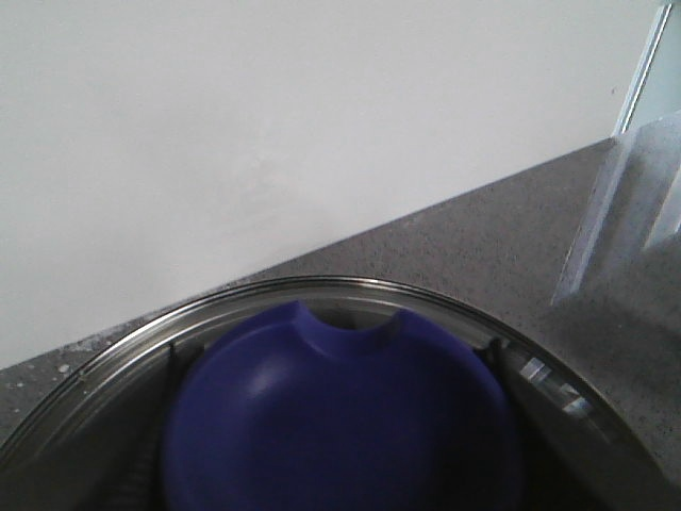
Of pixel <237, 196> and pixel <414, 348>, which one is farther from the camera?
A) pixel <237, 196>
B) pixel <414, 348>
A) pixel <237, 196>
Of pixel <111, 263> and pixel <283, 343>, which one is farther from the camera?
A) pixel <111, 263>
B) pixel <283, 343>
A) pixel <111, 263>
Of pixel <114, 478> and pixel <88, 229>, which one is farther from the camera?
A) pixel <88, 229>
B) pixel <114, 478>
A) pixel <88, 229>
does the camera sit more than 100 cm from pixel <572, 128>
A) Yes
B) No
B) No
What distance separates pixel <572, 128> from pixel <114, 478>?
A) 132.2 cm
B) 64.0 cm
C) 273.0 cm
B) 64.0 cm
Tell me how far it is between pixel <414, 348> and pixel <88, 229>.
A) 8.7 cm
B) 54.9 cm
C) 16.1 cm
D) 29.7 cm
D) 29.7 cm
